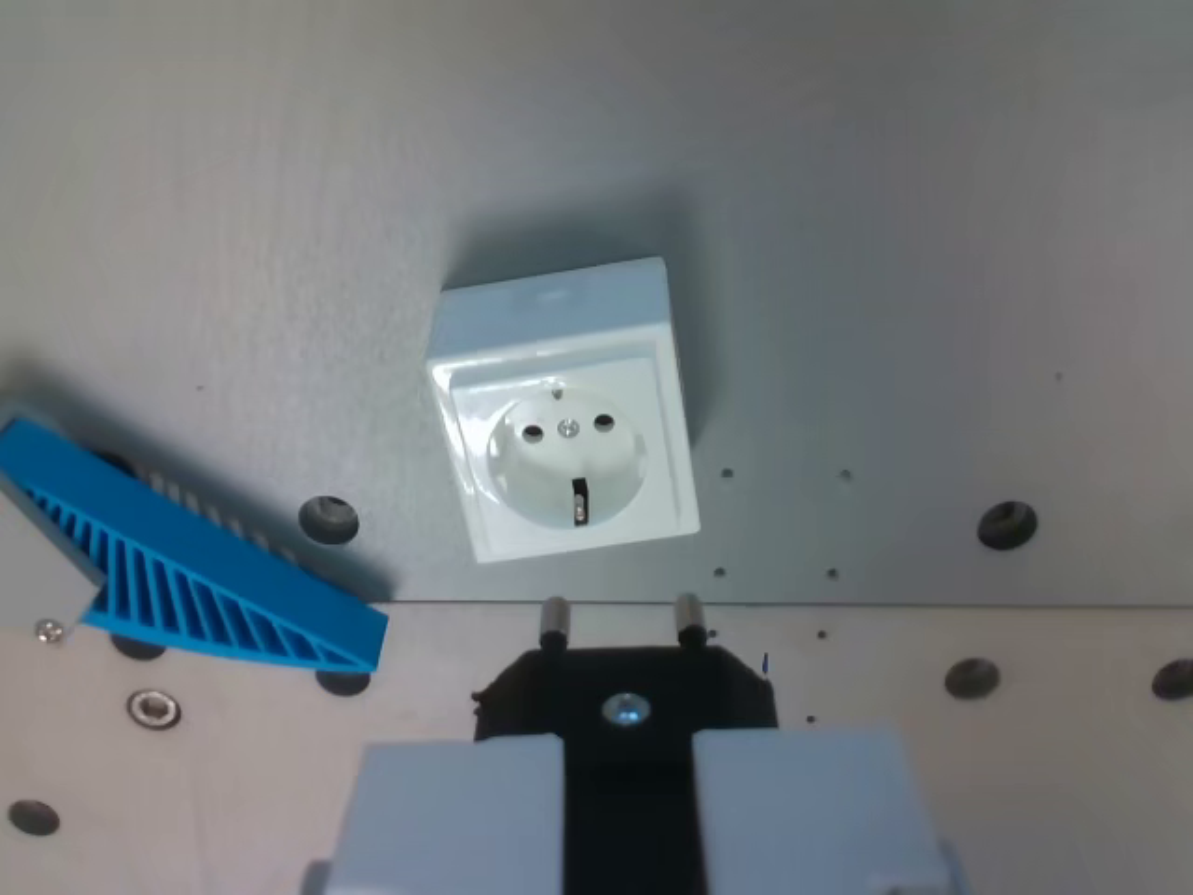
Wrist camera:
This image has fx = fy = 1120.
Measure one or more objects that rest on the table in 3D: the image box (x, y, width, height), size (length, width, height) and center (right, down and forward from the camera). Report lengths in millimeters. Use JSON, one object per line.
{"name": "white power socket", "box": [427, 259, 272, 304], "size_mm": [61, 60, 51], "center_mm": [-7, -12, 302]}

